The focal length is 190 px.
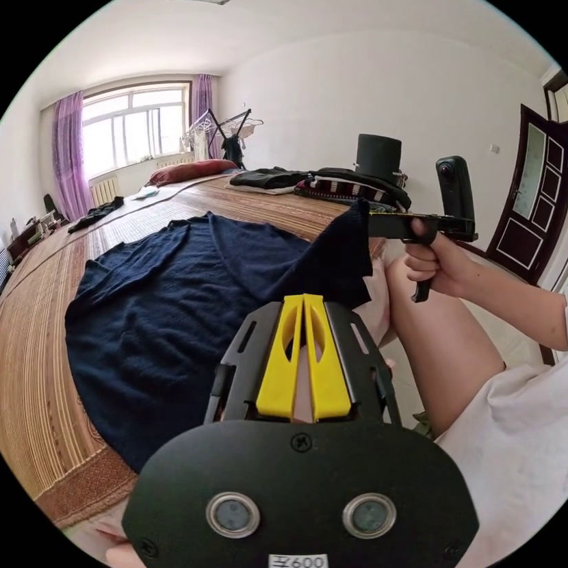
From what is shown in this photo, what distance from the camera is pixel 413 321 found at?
0.44 m

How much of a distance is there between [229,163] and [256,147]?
2.87 meters

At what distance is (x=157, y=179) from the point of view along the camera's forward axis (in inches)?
67.18

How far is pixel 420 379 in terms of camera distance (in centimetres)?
38.8

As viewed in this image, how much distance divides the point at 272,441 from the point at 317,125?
14.543 feet

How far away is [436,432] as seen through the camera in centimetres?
28.5

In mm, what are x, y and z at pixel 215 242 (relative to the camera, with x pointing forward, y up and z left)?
(596, 134, 219)

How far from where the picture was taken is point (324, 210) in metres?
0.77

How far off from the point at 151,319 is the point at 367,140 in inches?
124.65

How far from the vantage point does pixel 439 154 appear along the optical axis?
2091 millimetres

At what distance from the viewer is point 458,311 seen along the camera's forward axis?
36.6 centimetres

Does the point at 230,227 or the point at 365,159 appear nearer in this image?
the point at 230,227

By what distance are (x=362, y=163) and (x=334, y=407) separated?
3354 millimetres

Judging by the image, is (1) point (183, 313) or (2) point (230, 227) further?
(2) point (230, 227)

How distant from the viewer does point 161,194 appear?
1.34 meters

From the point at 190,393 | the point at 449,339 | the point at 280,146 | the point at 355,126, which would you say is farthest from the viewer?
the point at 280,146

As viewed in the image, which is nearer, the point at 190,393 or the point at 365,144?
the point at 190,393

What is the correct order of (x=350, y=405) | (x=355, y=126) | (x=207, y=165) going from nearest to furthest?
1. (x=350, y=405)
2. (x=207, y=165)
3. (x=355, y=126)

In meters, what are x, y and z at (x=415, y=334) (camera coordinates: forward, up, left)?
(0.427, -0.130, -0.348)

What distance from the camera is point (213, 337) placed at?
326mm

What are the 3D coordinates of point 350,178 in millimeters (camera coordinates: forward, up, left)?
(901, 565, -341)

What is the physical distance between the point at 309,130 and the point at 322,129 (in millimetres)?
293

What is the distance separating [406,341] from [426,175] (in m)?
3.53
